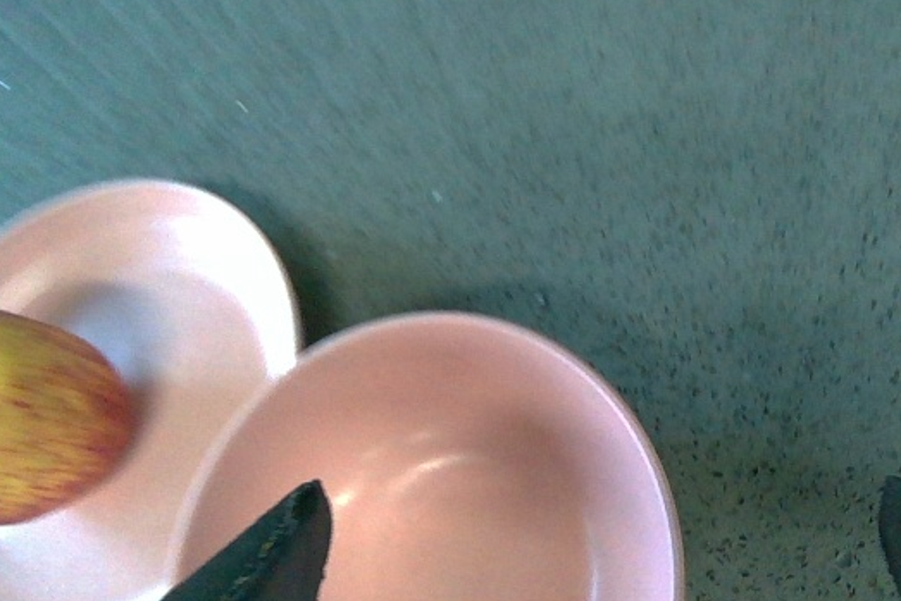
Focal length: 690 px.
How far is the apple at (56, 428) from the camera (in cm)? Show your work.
Physical size ≈ 6.4 cm
Edges: (56, 326), (56, 508)
Size in the image = 508 - 326 = 182 px
Distance from the camera = focal length × physical size / size in the image = 690 × 6.4 / 182 = 24.3 cm
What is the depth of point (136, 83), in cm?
37.1
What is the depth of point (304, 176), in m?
0.310
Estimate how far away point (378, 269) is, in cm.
28.0
